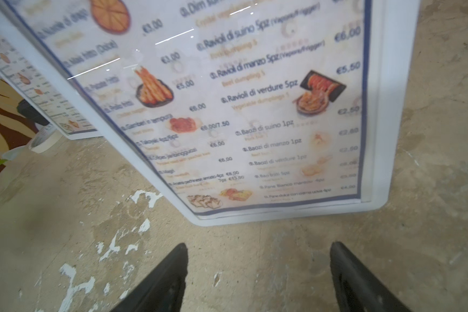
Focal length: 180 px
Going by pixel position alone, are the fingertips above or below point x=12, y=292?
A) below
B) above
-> B) above
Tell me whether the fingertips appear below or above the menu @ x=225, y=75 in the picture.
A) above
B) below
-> B) below
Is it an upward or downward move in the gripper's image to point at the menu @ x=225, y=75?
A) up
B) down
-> A) up
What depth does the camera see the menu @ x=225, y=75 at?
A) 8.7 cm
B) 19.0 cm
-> A) 8.7 cm
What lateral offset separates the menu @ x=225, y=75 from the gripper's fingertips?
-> left: 1.6 cm
